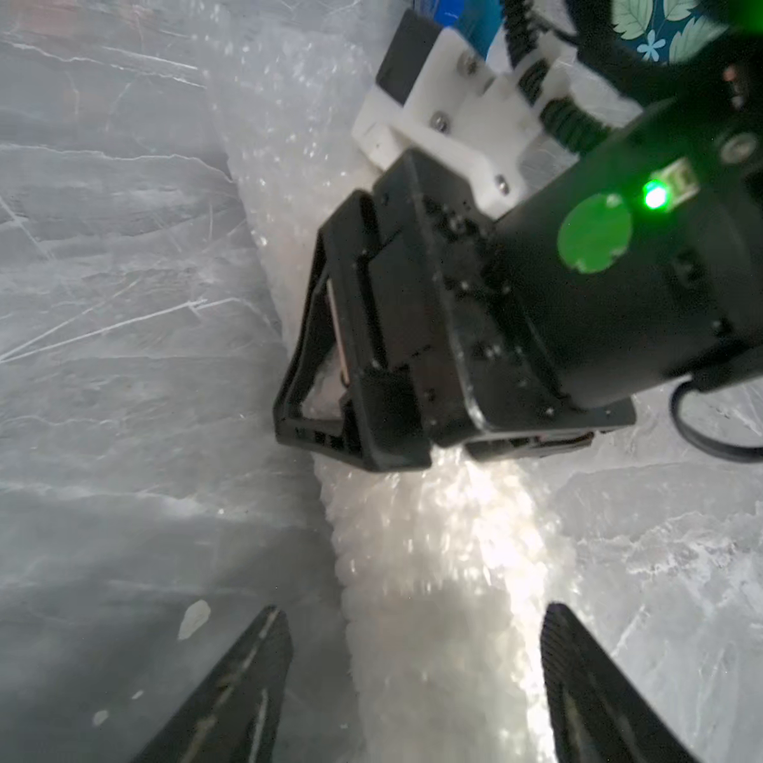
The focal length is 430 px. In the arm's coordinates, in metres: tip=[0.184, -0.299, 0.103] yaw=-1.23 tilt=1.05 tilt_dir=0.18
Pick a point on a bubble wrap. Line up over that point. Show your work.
Bubble wrap: at (428, 541)
Spot straight below the gripper: (365, 643)
Error right in the picture ≈ 0.007 m
Error up in the picture ≈ 0.022 m
Picture right, in the arm's axes = (cos(yaw), sin(yaw)) = (cos(-1.23), sin(-1.23)) = (0.334, -0.942)
Picture up, in the arm's axes = (-sin(yaw), cos(yaw)) = (0.942, 0.334)
Move = error right × picture right + error up × picture up = 0.007 × (0.334, -0.942) + 0.022 × (0.942, 0.334) = (0.023, 0.001) m
Target = tip + move = (0.184, -0.299) + (0.023, 0.001) = (0.207, -0.298) m
Length of the move = √(0.023² + 0.001²) = 0.023 m
Lined up before moving (within 0.02 m)? 0.023 ≥ 0.02, so no
